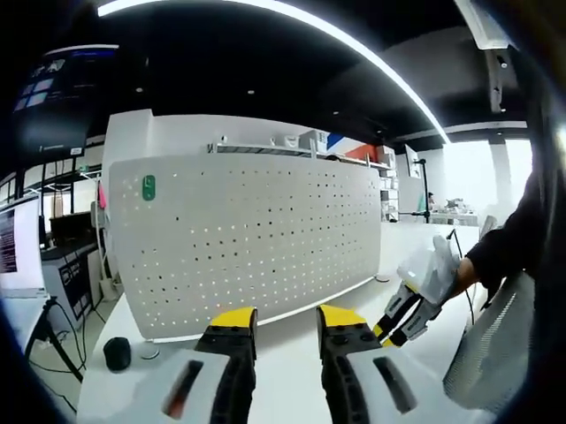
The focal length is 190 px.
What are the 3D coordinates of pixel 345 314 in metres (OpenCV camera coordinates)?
(0.033, 0.052, 0.090)

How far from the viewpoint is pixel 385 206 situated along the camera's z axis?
4071 mm

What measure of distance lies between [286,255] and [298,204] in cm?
11.4

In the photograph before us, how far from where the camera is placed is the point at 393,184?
4161 millimetres

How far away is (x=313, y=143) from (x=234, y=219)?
2709 millimetres

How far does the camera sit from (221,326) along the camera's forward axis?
7.8cm

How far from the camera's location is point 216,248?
32.8cm

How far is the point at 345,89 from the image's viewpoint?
238.4 centimetres

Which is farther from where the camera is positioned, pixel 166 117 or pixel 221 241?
pixel 166 117

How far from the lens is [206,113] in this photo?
250.2cm

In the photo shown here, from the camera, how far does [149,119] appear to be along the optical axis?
196.7cm

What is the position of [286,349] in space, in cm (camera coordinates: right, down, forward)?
(0.3, 24.7, 29.3)

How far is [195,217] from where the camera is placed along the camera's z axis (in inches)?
12.10

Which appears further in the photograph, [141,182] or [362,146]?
[362,146]

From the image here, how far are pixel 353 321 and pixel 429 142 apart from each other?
6.349m

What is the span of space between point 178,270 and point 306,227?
285 mm

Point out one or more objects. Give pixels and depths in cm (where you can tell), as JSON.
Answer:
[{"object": "perforated pegboard", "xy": [248, 243], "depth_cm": 35.7}, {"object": "long ceiling light strip", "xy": [308, 18]}]

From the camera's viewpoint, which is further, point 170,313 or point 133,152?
point 133,152
